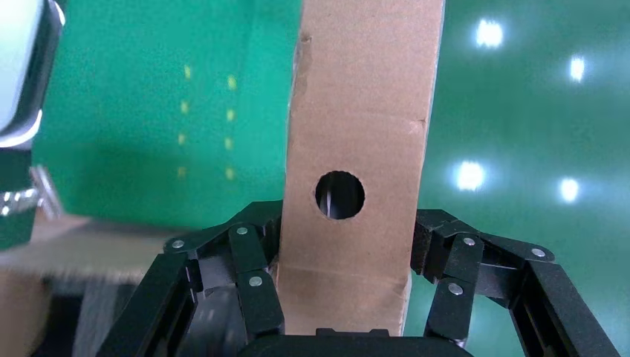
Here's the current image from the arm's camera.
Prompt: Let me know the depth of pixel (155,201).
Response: around 22.0 inches

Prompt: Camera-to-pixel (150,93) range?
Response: around 22.4 inches

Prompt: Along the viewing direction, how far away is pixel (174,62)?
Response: around 22.8 inches

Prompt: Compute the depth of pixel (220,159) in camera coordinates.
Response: around 23.2 inches

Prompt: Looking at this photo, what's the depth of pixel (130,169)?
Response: around 21.8 inches

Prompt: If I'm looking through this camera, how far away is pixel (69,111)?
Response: around 21.1 inches

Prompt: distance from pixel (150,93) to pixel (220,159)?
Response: around 6.6 inches

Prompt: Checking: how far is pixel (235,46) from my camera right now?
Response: around 23.6 inches

